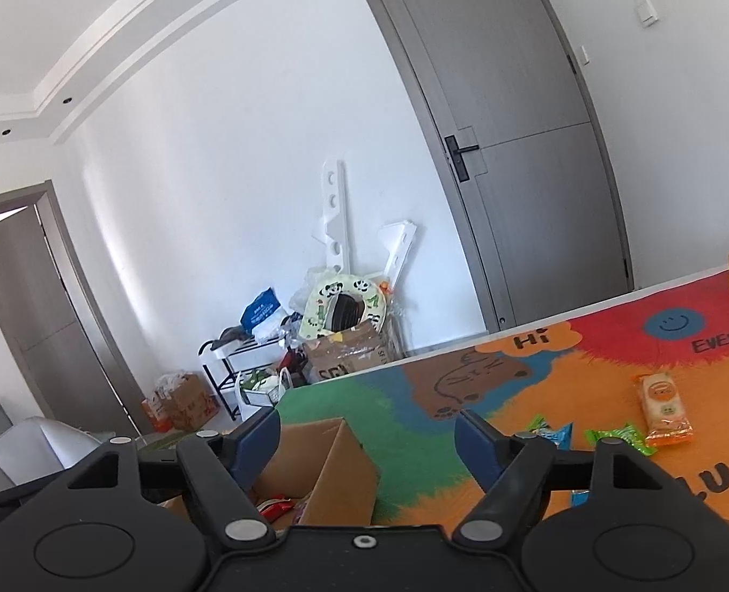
> Guess how far the surface at x=190, y=351 is from the lens.
2.49 m
> How far back from the lens is the surface at x=407, y=142?
1.83 m
> How far from the camera would you say the surface at x=517, y=324 is?
2.01 m
> Depth of the surface at x=611, y=83 from the viewer?
1.27 m
> The surface at x=595, y=145 — depth?
1.64 m
> What's the distance to the surface at x=252, y=298 from the camera position?
2.26 m
